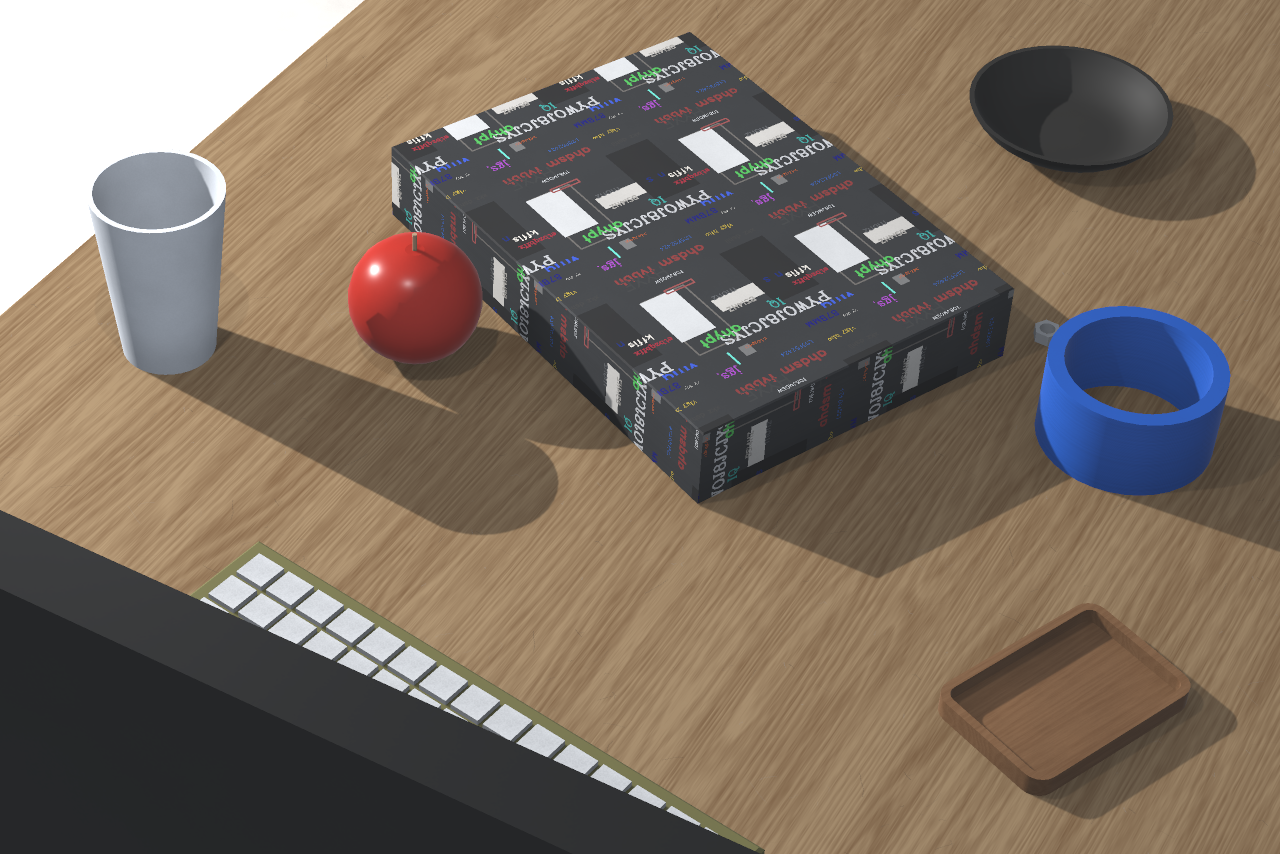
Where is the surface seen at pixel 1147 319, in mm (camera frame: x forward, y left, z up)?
(1474, -263, 56)

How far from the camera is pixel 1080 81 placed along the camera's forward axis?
169.6 cm

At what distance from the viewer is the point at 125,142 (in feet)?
8.923

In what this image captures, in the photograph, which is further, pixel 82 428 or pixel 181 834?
pixel 82 428

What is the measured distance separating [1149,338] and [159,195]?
51.9 cm

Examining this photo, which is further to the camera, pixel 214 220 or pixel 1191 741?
pixel 214 220

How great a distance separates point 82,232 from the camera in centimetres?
261.5

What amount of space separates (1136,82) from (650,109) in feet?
0.996

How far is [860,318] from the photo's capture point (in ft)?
4.800

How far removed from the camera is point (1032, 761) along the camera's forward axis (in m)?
1.303

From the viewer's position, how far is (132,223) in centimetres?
146.9

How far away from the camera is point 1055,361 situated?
1.445 meters

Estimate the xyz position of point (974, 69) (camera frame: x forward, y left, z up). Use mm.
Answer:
(1718, -202, 216)

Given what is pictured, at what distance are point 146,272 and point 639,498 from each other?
272 mm

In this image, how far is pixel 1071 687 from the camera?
1.339 metres

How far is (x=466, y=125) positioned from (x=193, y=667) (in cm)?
97.9

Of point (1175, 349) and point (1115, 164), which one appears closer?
point (1175, 349)

